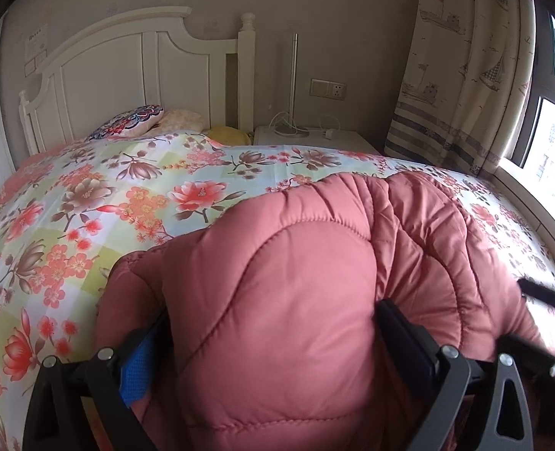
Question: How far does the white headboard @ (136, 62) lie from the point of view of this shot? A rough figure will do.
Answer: 76 cm.

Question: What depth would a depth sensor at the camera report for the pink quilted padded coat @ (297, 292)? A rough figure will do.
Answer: 8 cm.

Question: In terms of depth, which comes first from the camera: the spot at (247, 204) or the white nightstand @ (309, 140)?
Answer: The spot at (247, 204).

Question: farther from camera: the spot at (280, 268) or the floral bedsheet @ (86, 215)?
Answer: The floral bedsheet @ (86, 215).

